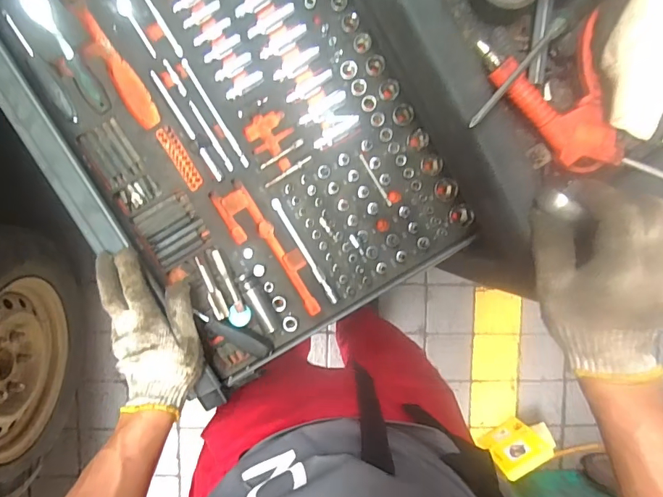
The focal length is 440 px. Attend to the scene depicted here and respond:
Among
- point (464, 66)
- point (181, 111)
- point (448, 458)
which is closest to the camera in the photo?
point (464, 66)

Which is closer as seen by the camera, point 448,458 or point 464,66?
point 464,66

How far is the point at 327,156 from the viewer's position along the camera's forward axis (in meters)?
0.549

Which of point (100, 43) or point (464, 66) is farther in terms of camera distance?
point (100, 43)

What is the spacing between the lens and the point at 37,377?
1081mm

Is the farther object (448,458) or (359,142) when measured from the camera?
(359,142)

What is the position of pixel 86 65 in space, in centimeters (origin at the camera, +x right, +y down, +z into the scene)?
(-29.7, -22.1, 51.4)

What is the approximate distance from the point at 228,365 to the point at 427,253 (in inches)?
11.42

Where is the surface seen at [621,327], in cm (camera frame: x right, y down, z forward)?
(22.5, 6.1, 35.9)

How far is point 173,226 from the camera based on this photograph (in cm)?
54.3

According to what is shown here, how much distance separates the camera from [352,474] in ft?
1.117

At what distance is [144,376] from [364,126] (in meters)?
0.386

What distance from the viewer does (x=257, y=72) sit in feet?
1.751

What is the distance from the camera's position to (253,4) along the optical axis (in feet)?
1.727

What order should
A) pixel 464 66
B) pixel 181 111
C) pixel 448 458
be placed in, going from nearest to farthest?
pixel 464 66 < pixel 448 458 < pixel 181 111

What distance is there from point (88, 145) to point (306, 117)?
0.268 metres

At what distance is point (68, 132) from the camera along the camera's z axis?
51.6cm

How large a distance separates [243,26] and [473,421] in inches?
52.51

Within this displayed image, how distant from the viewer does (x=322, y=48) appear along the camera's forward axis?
0.536m

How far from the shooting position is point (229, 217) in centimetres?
55.3

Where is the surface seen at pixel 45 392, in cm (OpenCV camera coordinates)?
(-74.9, 37.6, 110.4)

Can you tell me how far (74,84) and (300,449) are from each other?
48.3 cm

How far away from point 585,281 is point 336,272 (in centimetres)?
27.8
